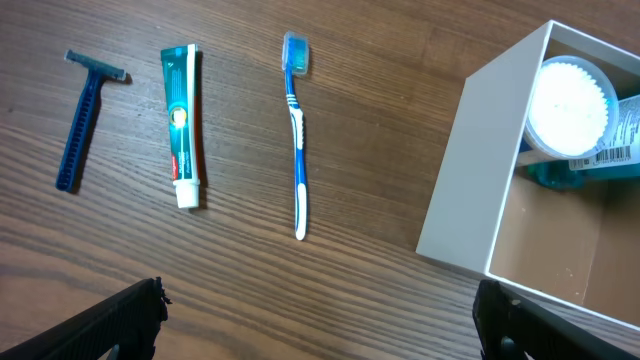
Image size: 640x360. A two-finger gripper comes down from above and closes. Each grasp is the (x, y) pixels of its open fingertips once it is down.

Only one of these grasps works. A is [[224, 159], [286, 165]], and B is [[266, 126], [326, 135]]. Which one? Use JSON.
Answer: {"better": "B", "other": "misses"}

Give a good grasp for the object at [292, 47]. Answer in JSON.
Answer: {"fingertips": [[280, 132], [313, 133]]}

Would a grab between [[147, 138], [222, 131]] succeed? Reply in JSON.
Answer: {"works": true}

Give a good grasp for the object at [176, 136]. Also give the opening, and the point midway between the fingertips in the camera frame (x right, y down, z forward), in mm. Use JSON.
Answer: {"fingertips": [[157, 125], [210, 124]], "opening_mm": 44, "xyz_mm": [-119, -49, 284]}

